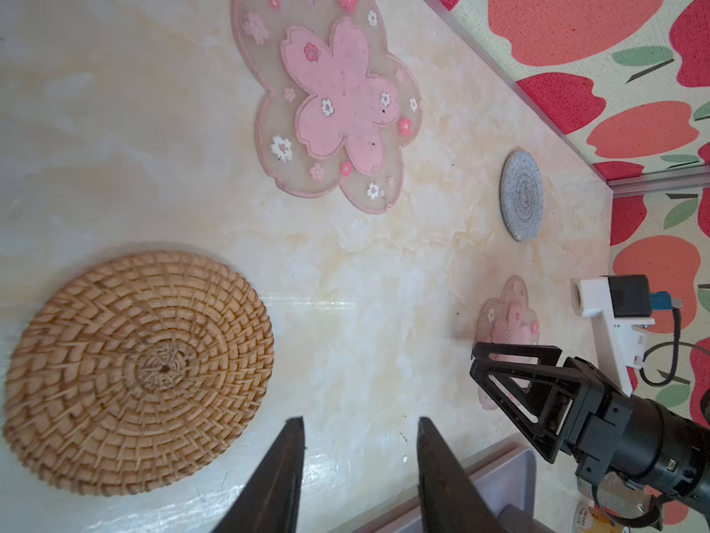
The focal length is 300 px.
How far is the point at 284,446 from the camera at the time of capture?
80 millimetres

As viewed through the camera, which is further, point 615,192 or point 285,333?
point 615,192

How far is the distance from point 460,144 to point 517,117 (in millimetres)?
131

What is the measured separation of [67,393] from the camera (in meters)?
0.128

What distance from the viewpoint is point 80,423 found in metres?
0.129

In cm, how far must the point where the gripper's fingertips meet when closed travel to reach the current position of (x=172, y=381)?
10.6

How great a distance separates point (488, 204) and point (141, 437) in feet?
1.122

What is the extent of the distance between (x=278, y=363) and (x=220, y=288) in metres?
0.059

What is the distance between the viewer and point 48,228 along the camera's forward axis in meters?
0.126

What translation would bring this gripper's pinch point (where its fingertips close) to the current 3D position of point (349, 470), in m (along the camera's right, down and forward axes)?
(-0.005, 0.093, 0.130)

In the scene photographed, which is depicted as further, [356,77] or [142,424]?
[356,77]

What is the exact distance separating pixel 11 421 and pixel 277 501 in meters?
0.126

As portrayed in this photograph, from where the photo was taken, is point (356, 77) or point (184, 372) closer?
point (184, 372)

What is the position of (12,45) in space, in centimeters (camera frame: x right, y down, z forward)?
(-13.5, -8.2, 11.8)

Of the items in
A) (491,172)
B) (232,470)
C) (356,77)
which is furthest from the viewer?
(491,172)

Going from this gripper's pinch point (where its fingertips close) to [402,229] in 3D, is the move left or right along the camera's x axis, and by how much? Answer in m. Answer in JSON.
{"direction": "right", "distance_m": 0.039}

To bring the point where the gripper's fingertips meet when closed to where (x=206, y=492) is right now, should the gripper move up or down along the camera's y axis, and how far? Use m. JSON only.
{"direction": "down", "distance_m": 0.067}

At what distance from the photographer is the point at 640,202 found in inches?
25.23

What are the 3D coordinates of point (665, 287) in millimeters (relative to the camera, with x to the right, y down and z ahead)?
(634, 39, 597)

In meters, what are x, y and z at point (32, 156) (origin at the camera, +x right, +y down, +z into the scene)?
(-0.131, -0.042, 0.122)

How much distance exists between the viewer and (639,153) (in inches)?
21.38

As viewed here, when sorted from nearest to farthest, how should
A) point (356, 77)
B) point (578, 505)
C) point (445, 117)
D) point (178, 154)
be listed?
point (178, 154)
point (356, 77)
point (445, 117)
point (578, 505)

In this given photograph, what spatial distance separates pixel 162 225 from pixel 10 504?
0.391 ft

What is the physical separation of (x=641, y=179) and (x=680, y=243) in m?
0.142

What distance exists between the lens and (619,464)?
225mm

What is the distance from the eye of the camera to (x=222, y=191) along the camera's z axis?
166 millimetres

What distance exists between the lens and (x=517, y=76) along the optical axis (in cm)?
39.3
